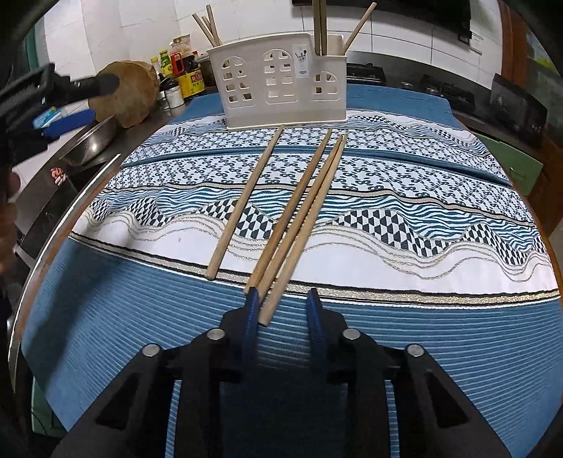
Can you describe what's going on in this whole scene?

A black robotic gripper reaches over a kitchen surface covered with a blue, white and black patterned cloth. Several slim wooden sticks lie on the cloth, and a pale perforated container holding more sticks stands behind them. Around it are dark countertops with a metal bowl, a round piece of wood, some bottles and a white tiled wall.

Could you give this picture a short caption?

Wooden sticks on a kitchen table

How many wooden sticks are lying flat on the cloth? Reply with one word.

Four

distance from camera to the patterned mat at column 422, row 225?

~15.7 cm

